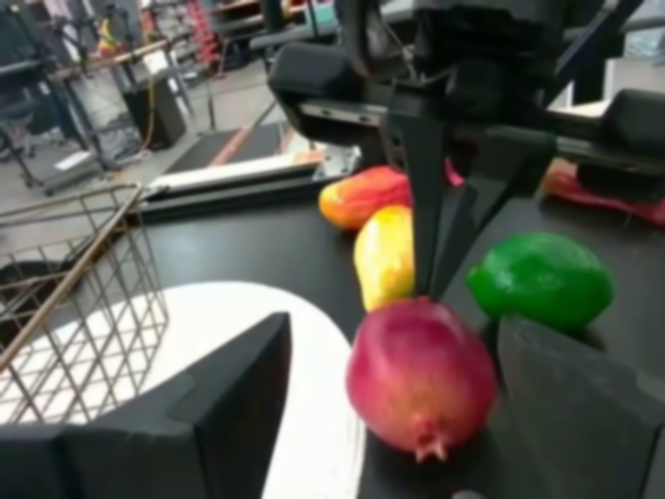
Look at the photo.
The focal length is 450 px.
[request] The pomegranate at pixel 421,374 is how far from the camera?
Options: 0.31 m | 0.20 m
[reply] 0.20 m
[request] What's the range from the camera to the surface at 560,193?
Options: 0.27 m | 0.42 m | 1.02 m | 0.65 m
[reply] 0.42 m
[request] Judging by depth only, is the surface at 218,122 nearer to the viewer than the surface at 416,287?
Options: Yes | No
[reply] No
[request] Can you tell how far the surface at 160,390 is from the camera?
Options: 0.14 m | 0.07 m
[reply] 0.07 m
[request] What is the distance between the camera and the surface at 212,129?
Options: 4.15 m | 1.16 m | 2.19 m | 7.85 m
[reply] 4.15 m
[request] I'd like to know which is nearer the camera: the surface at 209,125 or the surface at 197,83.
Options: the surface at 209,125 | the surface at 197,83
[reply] the surface at 209,125
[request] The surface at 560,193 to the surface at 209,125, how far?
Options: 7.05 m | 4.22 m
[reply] 4.22 m
